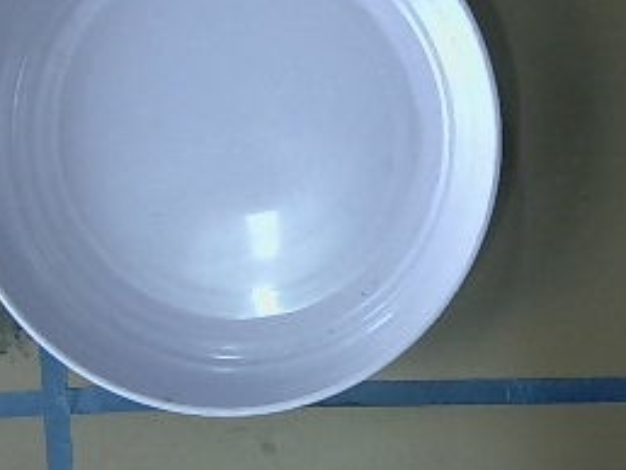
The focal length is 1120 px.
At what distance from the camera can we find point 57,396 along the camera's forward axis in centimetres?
45.2

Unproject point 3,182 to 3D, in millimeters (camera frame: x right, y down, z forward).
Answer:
(-113, -20, 427)

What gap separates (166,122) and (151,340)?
0.270 ft

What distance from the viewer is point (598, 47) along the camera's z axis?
1.326ft

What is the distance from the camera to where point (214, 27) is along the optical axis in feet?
1.38

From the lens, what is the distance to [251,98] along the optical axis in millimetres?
423

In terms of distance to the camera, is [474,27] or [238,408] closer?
[474,27]

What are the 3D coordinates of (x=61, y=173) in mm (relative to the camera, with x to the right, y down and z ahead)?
(-94, -24, 435)

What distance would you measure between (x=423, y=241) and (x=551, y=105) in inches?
2.74

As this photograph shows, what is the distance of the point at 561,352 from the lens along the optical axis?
0.42 m

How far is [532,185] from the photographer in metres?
0.41

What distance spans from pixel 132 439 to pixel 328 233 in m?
0.11

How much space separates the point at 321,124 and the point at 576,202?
10.0 centimetres

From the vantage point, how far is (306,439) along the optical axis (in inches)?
17.25

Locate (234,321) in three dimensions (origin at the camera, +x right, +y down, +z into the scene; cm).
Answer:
(-2.9, 3.2, 43.3)

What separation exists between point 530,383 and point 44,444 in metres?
0.19

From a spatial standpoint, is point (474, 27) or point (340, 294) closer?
point (474, 27)

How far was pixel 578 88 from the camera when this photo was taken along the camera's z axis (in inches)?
16.02

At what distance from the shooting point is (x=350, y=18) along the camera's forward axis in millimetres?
413

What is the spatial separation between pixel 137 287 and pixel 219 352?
4.1 centimetres
